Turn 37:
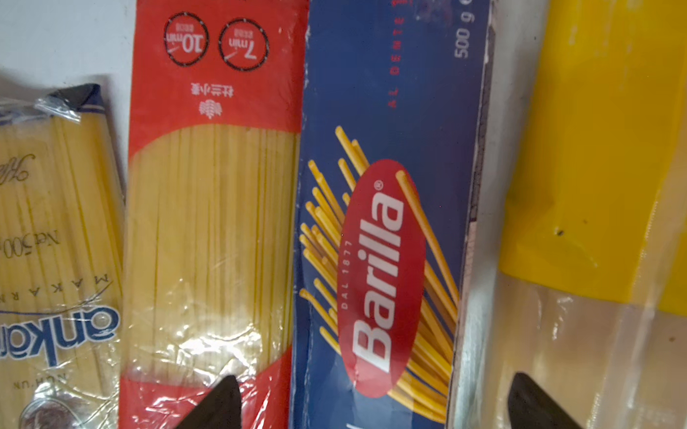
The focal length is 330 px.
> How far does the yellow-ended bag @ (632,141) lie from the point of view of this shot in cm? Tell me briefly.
It's roughly 11 centimeters from the lens.
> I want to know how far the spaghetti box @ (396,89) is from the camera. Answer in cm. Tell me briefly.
Maybe 12 centimeters.
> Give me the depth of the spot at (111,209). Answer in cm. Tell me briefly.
It's roughly 18 centimeters from the lens.
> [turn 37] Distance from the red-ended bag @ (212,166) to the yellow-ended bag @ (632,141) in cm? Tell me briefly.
I get 16 centimeters.
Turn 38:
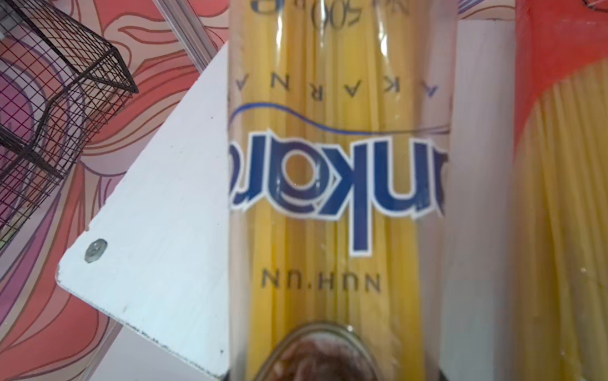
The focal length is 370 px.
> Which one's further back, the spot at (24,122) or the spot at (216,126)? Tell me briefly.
Probably the spot at (24,122).
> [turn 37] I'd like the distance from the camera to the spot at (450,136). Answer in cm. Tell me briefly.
Around 12 centimeters.
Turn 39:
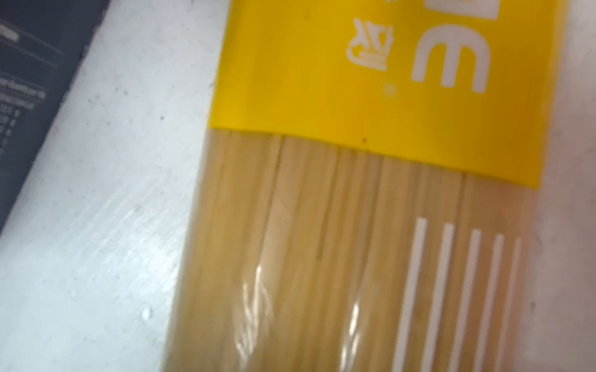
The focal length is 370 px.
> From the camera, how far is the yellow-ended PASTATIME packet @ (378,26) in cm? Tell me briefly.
It's about 8 centimeters away.
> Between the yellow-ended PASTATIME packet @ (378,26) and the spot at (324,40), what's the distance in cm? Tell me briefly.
~1 centimeter
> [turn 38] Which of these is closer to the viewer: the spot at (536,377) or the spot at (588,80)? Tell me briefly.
The spot at (536,377).
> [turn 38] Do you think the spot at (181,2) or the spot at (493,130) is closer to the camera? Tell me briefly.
The spot at (493,130) is nearer the lens.
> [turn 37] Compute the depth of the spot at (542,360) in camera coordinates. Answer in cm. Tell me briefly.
That's 12 centimeters.
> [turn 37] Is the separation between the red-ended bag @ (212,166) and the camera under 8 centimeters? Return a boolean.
false
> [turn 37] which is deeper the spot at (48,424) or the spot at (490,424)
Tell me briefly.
The spot at (48,424), I'd say.
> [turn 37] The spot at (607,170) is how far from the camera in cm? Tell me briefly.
Depth: 11 centimeters.
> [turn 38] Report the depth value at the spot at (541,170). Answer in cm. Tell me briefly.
Its depth is about 12 centimeters.
